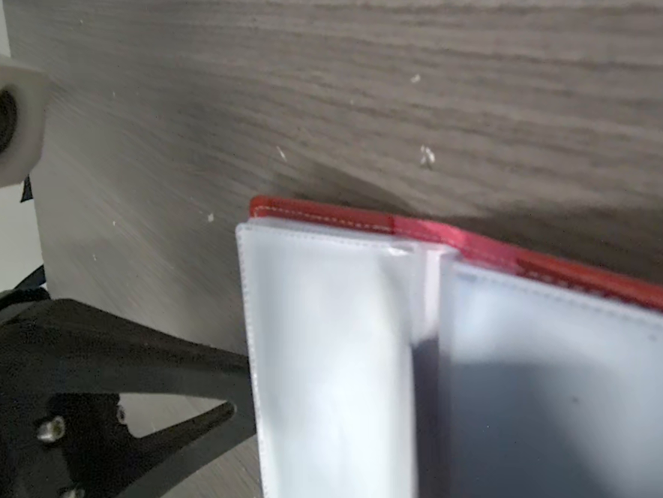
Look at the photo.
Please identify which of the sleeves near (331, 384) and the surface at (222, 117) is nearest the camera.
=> sleeves near (331, 384)
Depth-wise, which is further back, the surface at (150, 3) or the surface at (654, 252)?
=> surface at (150, 3)
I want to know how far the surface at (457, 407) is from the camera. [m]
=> 0.101
